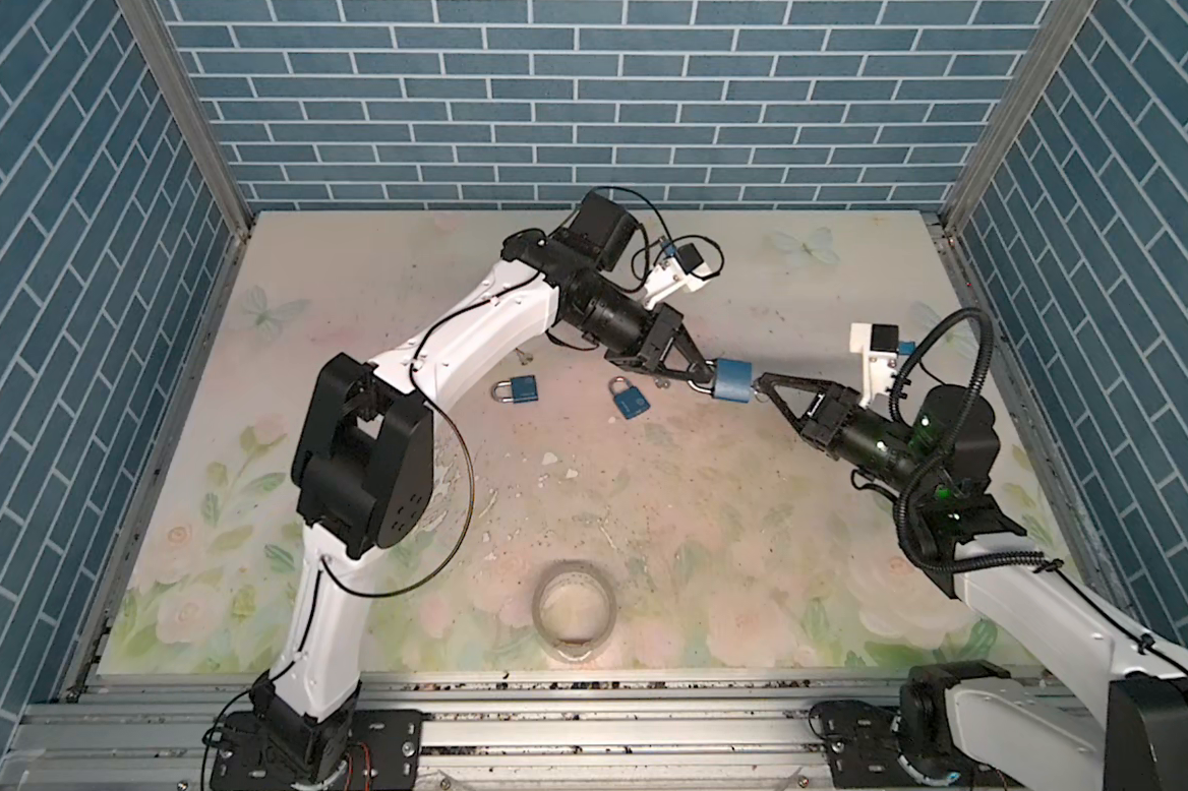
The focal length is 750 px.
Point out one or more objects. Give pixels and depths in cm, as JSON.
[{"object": "clear tape roll", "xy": [575, 605], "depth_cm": 84.8}]
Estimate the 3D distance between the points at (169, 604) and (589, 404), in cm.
54.7
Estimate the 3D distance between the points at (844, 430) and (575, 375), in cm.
40.3
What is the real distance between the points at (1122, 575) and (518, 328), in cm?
83.1
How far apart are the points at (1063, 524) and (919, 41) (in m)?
0.654
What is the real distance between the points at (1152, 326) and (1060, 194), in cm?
23.6
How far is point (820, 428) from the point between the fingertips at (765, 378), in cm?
10.3
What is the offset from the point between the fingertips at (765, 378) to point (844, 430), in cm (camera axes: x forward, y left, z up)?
-7.7, -5.8, -4.1
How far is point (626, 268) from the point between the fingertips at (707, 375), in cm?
14.6
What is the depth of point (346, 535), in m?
0.556
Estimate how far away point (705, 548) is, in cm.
89.2
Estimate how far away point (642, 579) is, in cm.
86.5
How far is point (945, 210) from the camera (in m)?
1.267
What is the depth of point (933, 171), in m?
1.208
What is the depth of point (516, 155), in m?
1.172
